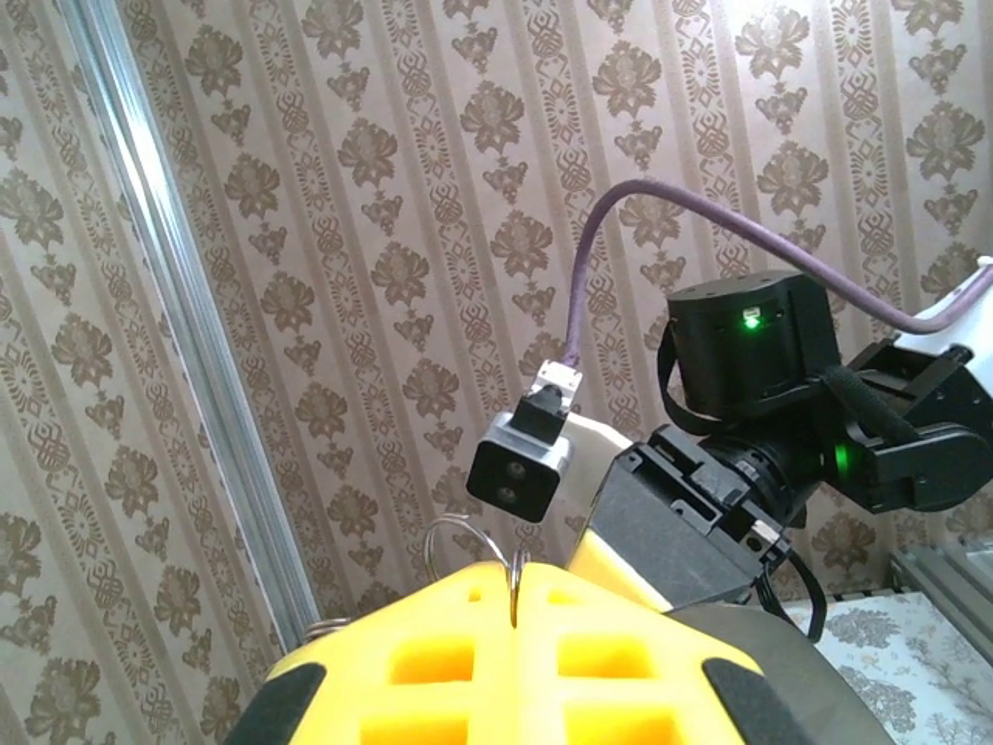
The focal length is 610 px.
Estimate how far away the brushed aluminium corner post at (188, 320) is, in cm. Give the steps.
Real span ~ 5.3 cm
Edges: (172, 326), (217, 310)
Apparent span = sqrt((217 - 172)**2 + (326 - 310)**2) = 48 px
Depth = focal length * real span / apparent span = 610 * 5.3 / 48 = 67.4 cm
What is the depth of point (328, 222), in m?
0.68
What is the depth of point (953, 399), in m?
0.27
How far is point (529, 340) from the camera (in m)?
0.68
